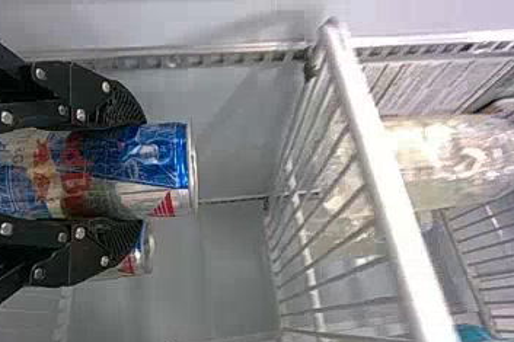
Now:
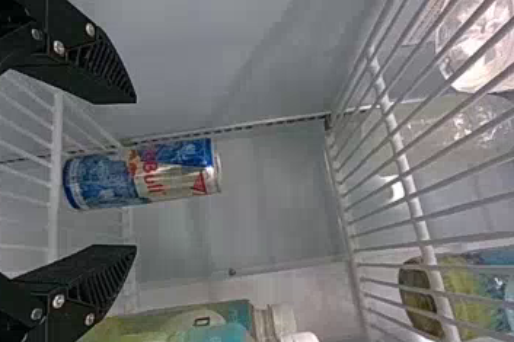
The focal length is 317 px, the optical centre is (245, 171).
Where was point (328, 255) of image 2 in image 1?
[263, 332]
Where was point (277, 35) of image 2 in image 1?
[206, 138]
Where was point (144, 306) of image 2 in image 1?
out of view
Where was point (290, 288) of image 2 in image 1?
out of view
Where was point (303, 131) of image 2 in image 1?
[246, 209]
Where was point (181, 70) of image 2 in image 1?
hidden
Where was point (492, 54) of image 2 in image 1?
[344, 185]
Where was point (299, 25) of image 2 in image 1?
[223, 132]
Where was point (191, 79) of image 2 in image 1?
hidden
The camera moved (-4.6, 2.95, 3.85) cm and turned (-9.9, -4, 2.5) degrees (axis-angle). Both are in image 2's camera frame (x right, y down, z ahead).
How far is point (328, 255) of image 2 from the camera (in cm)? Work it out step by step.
In image 1: (263, 332)
Lens distortion: small
Without the rotation = (263, 332) rotated by (9.9, 4, -2.5) degrees = (289, 268)
Shift in x = 289 - 328 = -39 px
Pixels from centre = 289 - 245 = 44 px
Depth = (focal length × move right - pixels from centre × move ahead) / shift = (317 × (-4.6) - 44 × 3.85) / (-39) = (-1458.2 - 169.4) / (-39) = -1627.6 / (-39) = 41.7 cm
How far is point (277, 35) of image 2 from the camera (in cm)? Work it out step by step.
In image 1: (206, 138)
Lens distortion: small
Without the rotation = (206, 138) rotated by (9.9, 4, -2.5) degrees = (225, 83)
Shift in x = 225 - 277 = -52 px
Pixels from centre = 225 - 245 = -20 px
Depth = (focal length × move right - pixels from centre × move ahead) / shift = (317 × (-4.6) - (-20) × 3.85) / (-52) = (-1458.2 - (-77)) / (-52) = -1381.2 / (-52) = 26.6 cm
